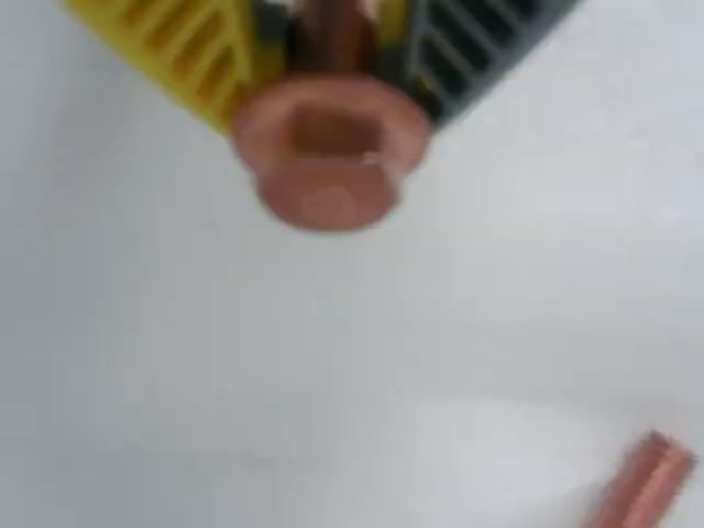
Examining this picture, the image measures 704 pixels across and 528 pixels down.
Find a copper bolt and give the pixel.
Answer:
(331, 154)

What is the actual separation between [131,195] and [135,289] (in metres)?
0.037

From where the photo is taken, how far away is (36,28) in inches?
7.91

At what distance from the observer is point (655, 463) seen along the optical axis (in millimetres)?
179

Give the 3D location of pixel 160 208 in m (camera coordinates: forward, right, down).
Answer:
(0.194, -0.070, -0.019)

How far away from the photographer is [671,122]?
0.191 meters

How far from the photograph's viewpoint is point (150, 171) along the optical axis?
19.5cm

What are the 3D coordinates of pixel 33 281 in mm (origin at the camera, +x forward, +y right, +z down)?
(191, -117, 9)

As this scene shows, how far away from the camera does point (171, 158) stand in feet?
0.642

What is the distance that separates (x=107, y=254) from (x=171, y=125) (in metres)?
0.056

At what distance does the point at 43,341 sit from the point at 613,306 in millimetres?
213

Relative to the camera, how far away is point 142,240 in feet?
0.631

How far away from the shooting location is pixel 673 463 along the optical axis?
179mm

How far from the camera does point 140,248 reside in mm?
192

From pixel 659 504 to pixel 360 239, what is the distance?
0.143 metres
